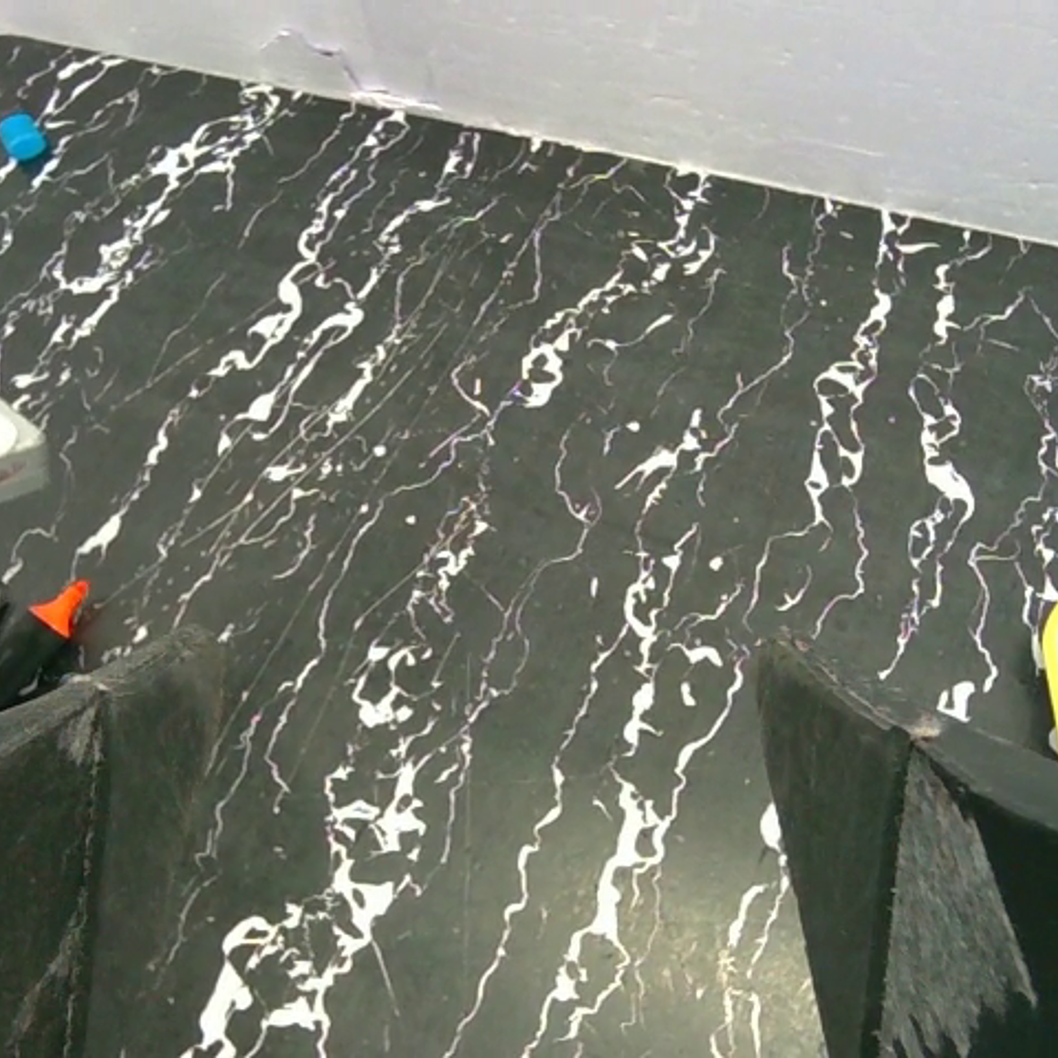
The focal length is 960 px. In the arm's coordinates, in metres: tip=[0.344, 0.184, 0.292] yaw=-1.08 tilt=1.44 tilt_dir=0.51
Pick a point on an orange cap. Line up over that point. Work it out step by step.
Orange cap: at (54, 611)
Spot straight below the gripper: (608, 947)
Gap right in the picture ≈ -0.262 m
Gap up in the picture ≈ 0.158 m
Picture right, in the arm's axes = (cos(yaw), sin(yaw)) = (cos(-1.08), sin(-1.08)) = (0.471, -0.882)
Picture up, in the arm's axes = (-sin(yaw), cos(yaw)) = (0.882, 0.471)
Move = gap right × picture right + gap up × picture up = -0.262 × (0.471, -0.882) + 0.158 × (0.882, 0.471) = (0.016, 0.306) m
Goal = tip + move = (0.344, 0.184) + (0.016, 0.306) = (0.360, 0.490) m
Length of the move = √(0.016² + 0.306²) = 0.306 m
Lined up before the move (within 0.02 m)? 0.306 ≥ 0.02, so no
